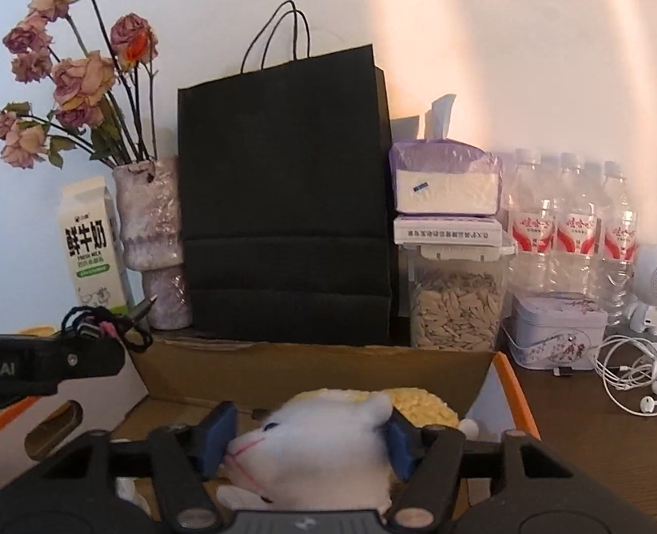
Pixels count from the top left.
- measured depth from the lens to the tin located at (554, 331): 32 centimeters
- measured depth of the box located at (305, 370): 27 centimeters
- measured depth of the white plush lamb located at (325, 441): 11 centimeters
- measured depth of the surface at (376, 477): 10 centimeters
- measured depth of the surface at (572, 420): 25 centimeters
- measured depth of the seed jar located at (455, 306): 36 centimeters
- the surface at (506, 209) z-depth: 41 centimeters
